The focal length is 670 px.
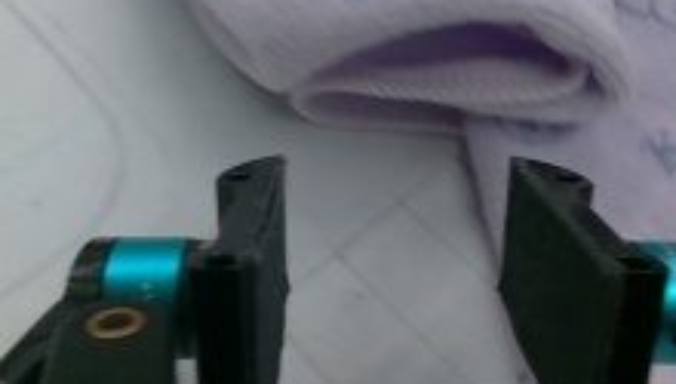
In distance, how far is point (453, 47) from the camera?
0.386 ft

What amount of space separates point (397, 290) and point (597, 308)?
0.06 m

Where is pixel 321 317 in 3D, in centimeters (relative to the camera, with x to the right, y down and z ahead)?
(-0.3, 2.4, 12.9)

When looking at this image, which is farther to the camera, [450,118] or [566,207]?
[450,118]

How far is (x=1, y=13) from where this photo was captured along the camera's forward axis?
0.525 feet

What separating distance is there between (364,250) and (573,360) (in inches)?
2.58

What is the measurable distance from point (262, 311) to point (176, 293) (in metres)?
0.01

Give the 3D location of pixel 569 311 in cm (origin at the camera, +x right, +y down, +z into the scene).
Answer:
(2.8, 1.4, 8.1)

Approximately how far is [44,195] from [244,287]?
3.13 inches

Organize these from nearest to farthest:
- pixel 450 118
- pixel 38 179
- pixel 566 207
pixel 566 207 < pixel 38 179 < pixel 450 118

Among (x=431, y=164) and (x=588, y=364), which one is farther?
(x=431, y=164)

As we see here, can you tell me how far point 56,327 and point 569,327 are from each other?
0.06 m

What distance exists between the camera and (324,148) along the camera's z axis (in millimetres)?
152

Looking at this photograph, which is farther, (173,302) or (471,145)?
(471,145)

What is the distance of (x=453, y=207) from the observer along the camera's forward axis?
14.8 centimetres

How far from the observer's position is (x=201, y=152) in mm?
146

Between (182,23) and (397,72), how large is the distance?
0.242ft

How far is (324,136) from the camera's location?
0.505 feet

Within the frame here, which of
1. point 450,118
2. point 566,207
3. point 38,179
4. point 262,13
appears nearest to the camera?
point 566,207

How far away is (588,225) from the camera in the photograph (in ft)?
0.27

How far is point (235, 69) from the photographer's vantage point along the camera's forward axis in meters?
0.16

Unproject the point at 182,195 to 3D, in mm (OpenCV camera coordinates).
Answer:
(-32, 1, 140)

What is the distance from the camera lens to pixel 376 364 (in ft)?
0.41
